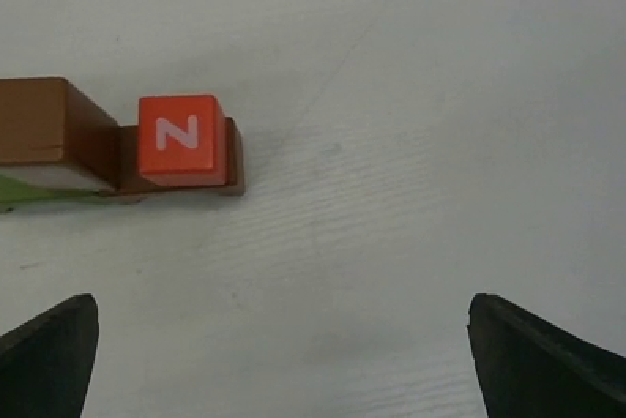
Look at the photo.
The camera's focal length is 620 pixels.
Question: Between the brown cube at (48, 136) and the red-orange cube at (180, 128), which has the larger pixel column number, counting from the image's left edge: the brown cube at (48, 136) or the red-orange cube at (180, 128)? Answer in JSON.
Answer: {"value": "the red-orange cube"}

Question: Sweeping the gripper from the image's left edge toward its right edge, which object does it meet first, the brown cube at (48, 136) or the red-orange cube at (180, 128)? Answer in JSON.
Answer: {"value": "the brown cube"}

